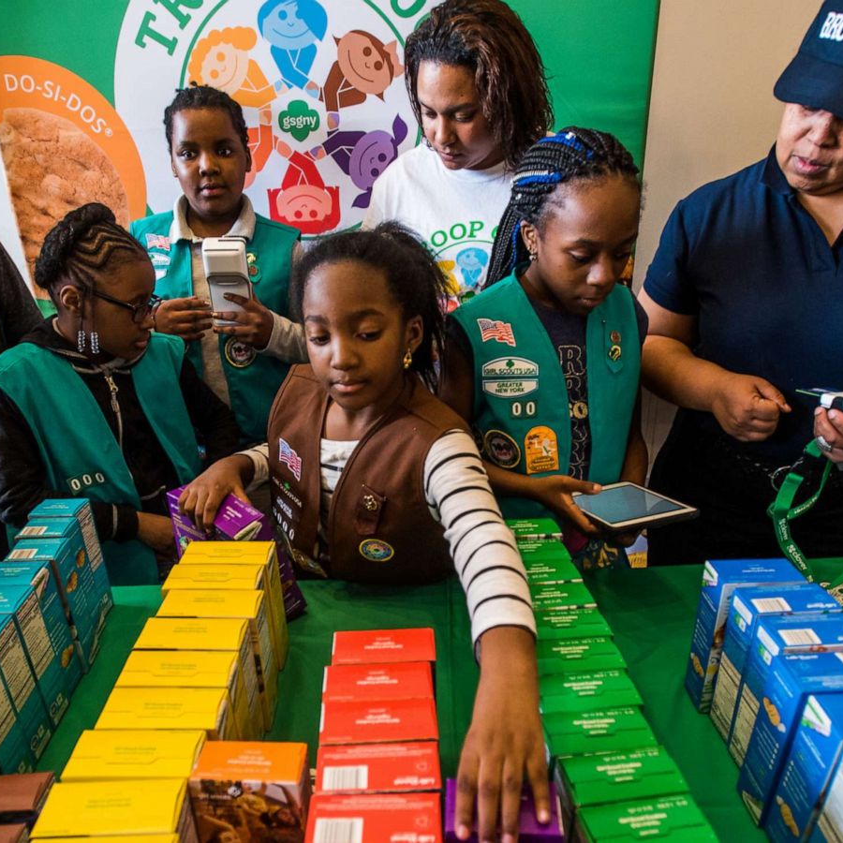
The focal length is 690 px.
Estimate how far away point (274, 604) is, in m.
1.256
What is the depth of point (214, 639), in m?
1.059
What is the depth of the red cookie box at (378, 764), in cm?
83.3
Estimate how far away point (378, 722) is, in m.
0.905
